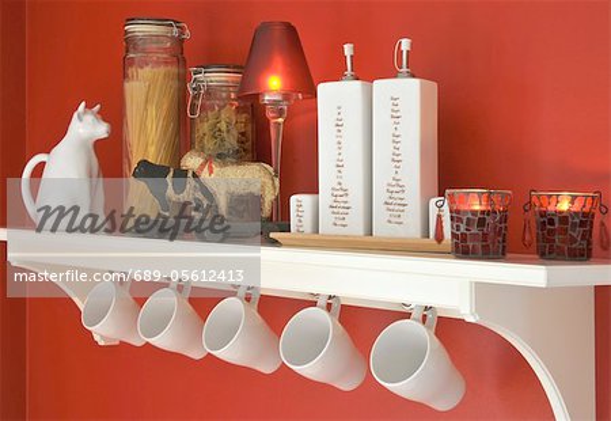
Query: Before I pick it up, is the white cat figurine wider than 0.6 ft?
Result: no
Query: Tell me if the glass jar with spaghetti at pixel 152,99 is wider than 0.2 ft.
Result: yes
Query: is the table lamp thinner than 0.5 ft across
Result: yes
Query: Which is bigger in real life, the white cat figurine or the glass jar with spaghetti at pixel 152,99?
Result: the glass jar with spaghetti
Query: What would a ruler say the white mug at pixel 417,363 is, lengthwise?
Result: 0.4 ft
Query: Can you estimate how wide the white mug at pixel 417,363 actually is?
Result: 0.3 ft
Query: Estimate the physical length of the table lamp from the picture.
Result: 0.9 ft
